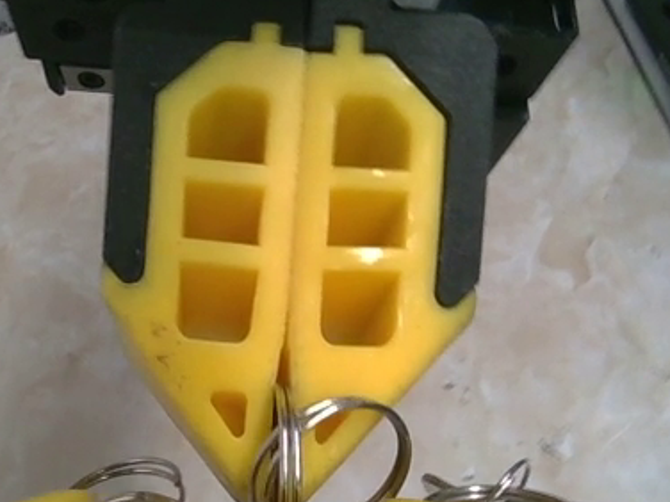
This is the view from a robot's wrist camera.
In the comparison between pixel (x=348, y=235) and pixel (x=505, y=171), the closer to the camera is pixel (x=348, y=235).
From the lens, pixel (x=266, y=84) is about 95 millimeters away.
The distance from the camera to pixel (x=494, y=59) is 101 millimeters.
